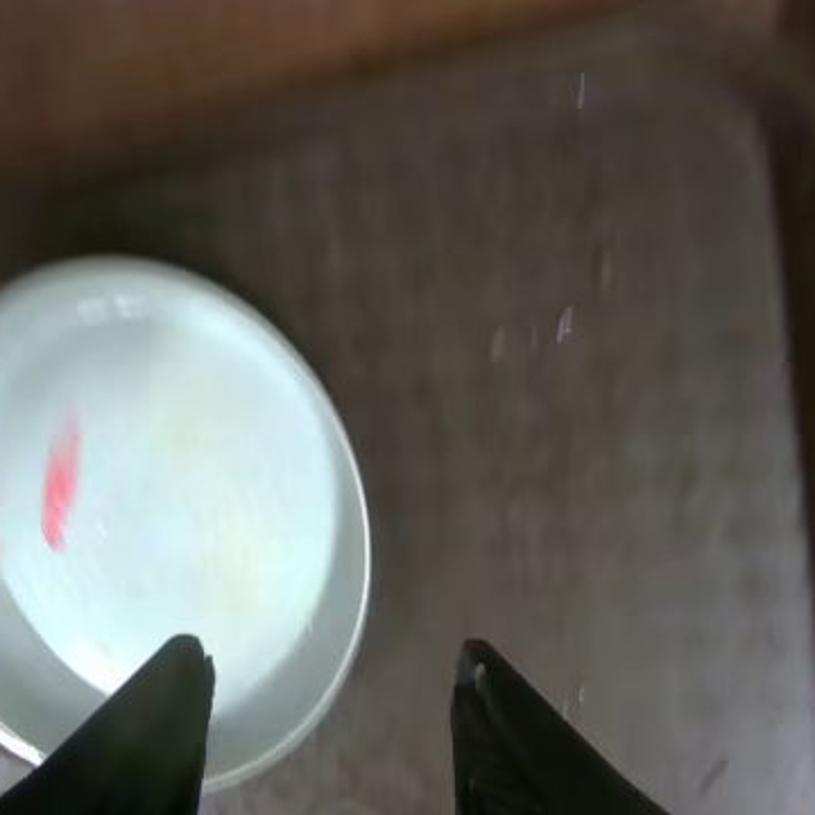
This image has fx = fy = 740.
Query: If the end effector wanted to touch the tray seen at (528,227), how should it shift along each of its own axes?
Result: right 6.4 cm; up 2.6 cm; forward 16.3 cm
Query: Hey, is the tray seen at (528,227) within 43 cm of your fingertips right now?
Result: yes
